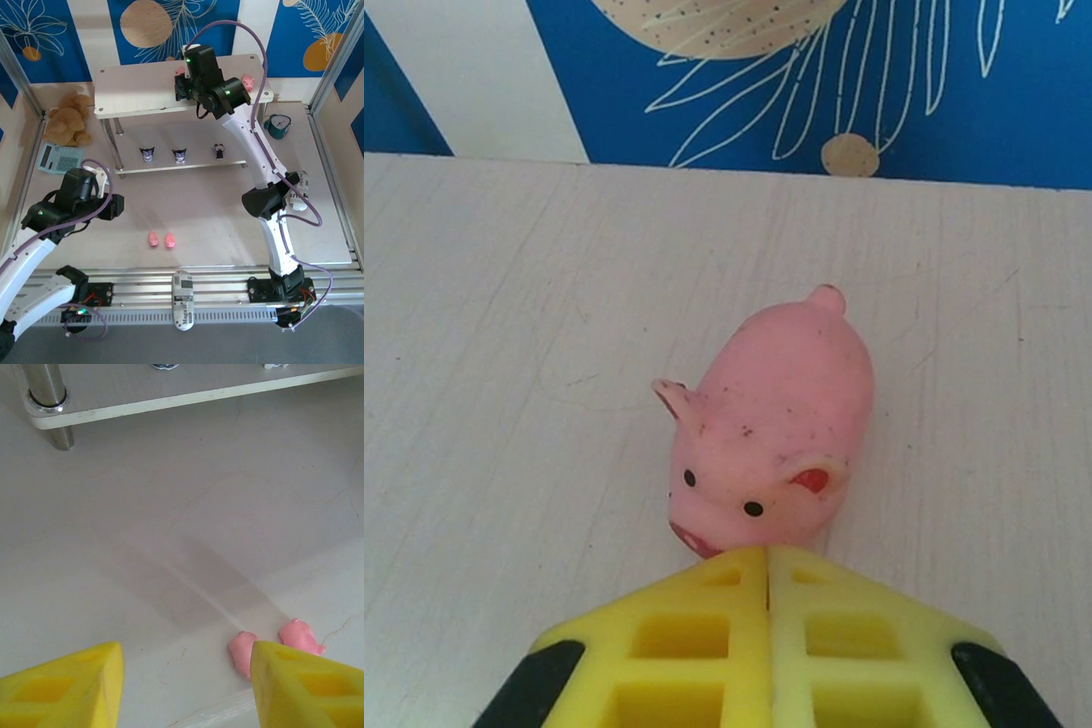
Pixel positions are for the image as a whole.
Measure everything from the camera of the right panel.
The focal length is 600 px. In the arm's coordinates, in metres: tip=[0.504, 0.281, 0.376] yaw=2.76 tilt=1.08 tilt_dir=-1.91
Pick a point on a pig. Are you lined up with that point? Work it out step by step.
Pig: pixel (771, 433)
Where the gripper would land if lowered vertically: (773, 592)
Offset right in the picture ≈ 0.002 m
Offset up in the picture ≈ 0.017 m
Picture right, in the arm's axes = (cos(yaw), sin(yaw)) = (cos(2.76), sin(2.76)) = (-0.928, 0.372)
Picture up, in the arm's axes = (-sin(yaw), cos(yaw)) = (-0.372, -0.928)
Move = offset right × picture right + offset up × picture up = 0.002 × (-0.928, 0.372) + 0.017 × (-0.372, -0.928) = (-0.008, -0.015) m
Target = tip + move = (0.504, 0.281) + (-0.008, -0.015) = (0.496, 0.266) m
Length of the move = √((-0.008)² + (-0.015)²) = 0.017 m
Lined up (within 0.02 m)? 0.017 < 0.02, so yes
